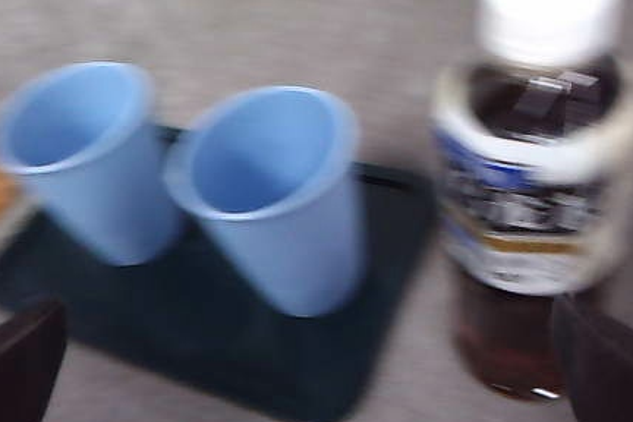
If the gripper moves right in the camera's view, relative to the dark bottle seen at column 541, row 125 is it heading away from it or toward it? Toward it.
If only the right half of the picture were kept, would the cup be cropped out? Yes.
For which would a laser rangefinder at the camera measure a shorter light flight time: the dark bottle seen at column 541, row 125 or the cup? The dark bottle.
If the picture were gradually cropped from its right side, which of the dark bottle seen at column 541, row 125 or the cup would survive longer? The cup.
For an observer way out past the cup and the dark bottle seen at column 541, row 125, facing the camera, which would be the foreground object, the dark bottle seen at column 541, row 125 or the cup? The cup.
